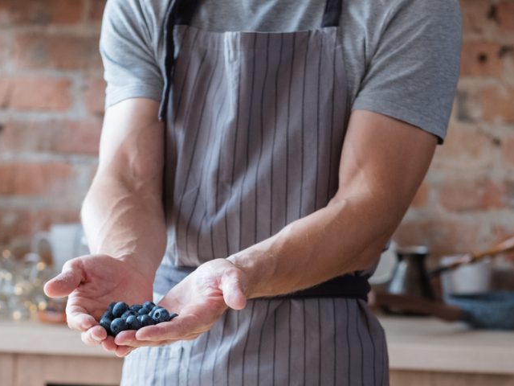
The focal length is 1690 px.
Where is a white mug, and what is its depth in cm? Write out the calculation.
Location: (62, 242)
Edge pixels: (31, 244), (87, 241)
Span in the image = √((87 − 31)² + (244 − 241)²) = 56 px
Physical span ≈ 10.9 cm
Depth = focal length × physical span ÷ span in the image = 1690 × 10.9 ÷ 56 = 328.9 cm
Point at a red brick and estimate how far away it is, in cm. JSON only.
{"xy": [13, 92], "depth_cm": 346.5}
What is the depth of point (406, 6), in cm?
239.0
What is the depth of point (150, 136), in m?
2.50
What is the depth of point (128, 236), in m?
2.40
